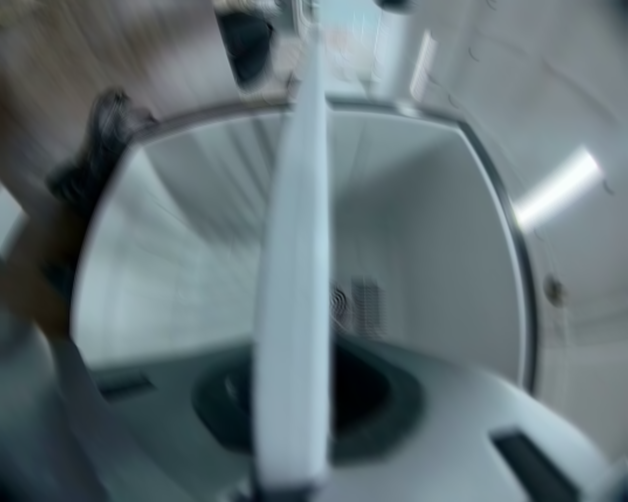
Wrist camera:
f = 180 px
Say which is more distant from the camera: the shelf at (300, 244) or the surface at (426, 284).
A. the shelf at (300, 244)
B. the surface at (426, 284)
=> B.
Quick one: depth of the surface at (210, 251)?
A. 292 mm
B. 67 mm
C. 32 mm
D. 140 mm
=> A.
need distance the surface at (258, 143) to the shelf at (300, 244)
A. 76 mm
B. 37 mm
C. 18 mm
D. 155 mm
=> D.
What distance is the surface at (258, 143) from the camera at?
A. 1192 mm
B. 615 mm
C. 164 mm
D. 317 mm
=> C.
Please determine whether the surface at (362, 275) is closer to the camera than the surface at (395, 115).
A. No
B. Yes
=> A.
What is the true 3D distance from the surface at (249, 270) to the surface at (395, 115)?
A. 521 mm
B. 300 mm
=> B.
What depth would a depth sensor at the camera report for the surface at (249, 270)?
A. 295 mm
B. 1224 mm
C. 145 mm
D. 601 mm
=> A.
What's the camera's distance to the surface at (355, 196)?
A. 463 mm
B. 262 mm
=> B.
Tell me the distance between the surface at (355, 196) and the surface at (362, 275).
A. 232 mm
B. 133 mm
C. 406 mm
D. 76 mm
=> B.
